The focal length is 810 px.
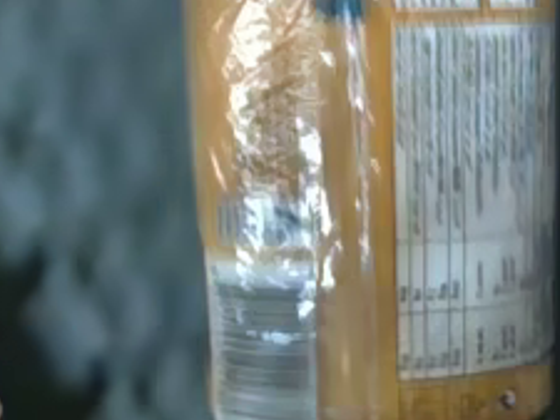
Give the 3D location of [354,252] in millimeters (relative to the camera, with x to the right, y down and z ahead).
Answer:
(17, 9, 184)

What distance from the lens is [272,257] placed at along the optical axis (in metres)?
0.187

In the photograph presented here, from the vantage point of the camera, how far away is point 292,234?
184 mm

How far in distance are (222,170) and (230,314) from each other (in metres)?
0.034

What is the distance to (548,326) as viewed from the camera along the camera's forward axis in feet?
0.658

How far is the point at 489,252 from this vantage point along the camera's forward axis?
7.37 inches

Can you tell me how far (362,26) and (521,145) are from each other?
4.8cm

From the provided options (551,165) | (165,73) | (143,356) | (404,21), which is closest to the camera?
(404,21)

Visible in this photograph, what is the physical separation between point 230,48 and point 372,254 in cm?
5.6

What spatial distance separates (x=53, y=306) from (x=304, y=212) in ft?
0.282

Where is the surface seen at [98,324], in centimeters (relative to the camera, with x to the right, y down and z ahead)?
(-4.8, 3.1, 23.2)

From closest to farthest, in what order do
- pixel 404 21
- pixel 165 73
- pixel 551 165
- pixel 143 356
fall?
pixel 404 21
pixel 551 165
pixel 165 73
pixel 143 356

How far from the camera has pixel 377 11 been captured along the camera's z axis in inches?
6.64

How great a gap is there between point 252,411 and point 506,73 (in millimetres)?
99

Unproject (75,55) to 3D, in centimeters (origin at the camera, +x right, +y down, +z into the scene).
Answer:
(-5.2, -4.0, 21.4)

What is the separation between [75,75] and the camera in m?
0.215

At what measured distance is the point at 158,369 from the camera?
9.21 inches

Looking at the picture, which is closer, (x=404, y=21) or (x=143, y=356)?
(x=404, y=21)

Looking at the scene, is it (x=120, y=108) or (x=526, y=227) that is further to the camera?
(x=120, y=108)

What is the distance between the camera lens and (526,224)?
188 mm

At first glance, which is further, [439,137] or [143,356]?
[143,356]

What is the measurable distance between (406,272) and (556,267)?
0.181 ft

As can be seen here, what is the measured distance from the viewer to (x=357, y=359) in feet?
0.624
